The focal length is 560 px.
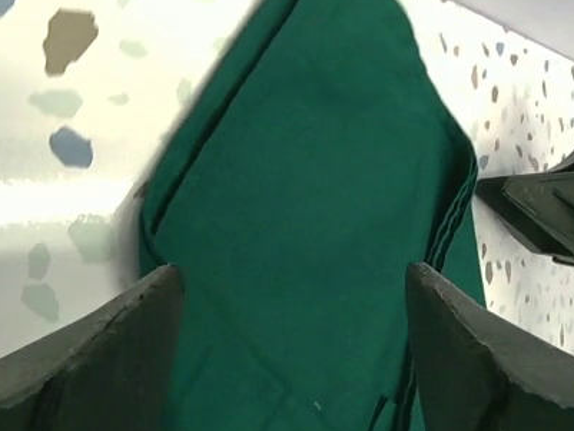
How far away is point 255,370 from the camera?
0.818 ft

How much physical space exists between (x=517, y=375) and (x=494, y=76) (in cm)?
41.3

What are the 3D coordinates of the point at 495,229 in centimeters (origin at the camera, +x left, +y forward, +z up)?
(-17.1, 44.8, -1.2)

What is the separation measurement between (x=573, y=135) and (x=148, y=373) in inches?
24.10

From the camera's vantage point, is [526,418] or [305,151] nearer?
[526,418]

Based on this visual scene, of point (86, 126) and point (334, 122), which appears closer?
point (86, 126)

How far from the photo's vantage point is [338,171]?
28.8 centimetres

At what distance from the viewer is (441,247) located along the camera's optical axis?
360 mm

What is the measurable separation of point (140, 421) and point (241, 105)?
0.148 metres

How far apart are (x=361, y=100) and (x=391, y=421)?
0.187 metres

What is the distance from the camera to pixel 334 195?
28.7 centimetres

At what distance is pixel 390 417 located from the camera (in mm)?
330

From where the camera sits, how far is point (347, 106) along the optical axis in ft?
0.943

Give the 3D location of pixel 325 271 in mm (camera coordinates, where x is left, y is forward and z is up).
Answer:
(-20, 284, -28)

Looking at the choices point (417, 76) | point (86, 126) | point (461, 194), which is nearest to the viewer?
point (86, 126)

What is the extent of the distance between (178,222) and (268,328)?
71mm

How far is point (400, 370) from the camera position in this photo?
33.7 cm

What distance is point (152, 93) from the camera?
0.686 ft

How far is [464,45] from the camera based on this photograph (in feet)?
1.308

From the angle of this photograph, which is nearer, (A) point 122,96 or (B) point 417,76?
(A) point 122,96

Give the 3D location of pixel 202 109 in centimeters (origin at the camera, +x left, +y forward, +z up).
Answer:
(3.4, 22.4, 4.3)

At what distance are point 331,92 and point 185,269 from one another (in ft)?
0.387

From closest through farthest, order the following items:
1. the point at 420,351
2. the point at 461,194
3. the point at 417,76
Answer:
1. the point at 420,351
2. the point at 417,76
3. the point at 461,194
